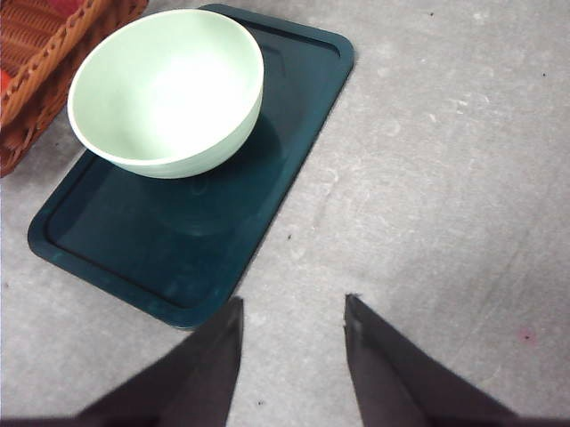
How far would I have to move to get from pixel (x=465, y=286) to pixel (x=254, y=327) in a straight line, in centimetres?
About 13.8 cm.

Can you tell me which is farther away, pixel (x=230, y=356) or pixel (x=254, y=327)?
It would be pixel (x=254, y=327).

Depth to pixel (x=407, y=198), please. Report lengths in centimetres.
Looks like 28.7 cm.

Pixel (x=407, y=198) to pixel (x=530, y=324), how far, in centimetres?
Somewhere around 10.8 cm.

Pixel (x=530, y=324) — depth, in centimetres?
24.5 cm, roughly.

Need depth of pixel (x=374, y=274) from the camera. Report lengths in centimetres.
The camera is 26.7 cm from pixel (x=374, y=274).

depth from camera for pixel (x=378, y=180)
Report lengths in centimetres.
I'd estimate 29.6 cm.

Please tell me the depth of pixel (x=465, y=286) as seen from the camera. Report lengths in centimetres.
Close to 25.8 cm.

